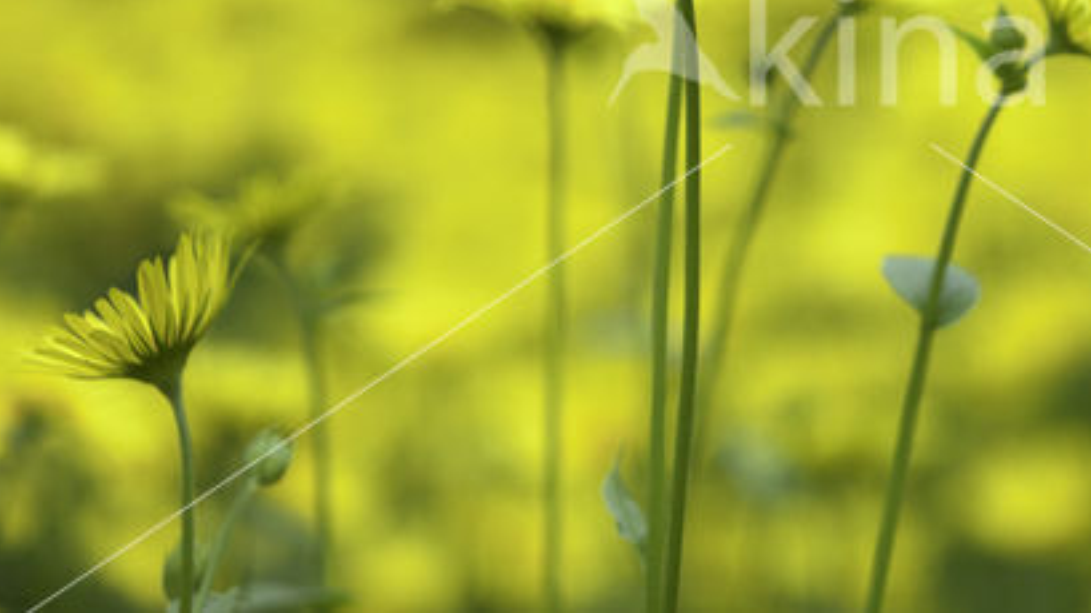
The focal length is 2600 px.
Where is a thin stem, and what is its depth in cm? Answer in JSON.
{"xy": [750, 219], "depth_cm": 59.1}
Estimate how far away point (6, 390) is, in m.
0.627
